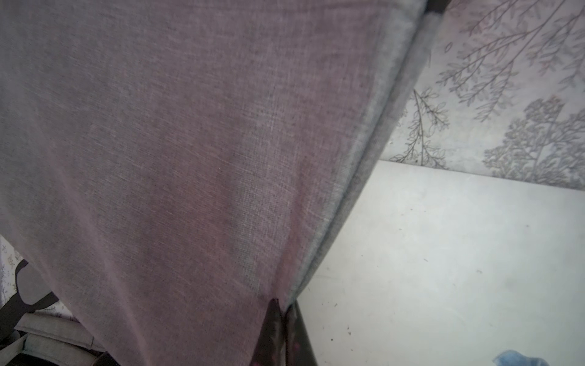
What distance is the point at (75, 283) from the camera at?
Looks like 0.154 meters.
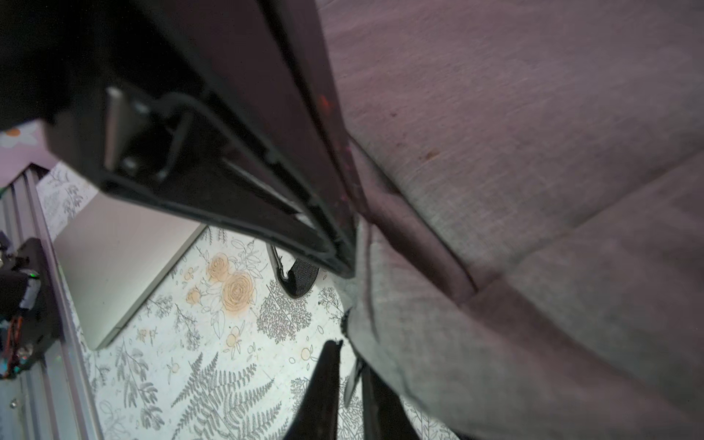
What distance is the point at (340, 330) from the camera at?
Looks like 0.218 meters.
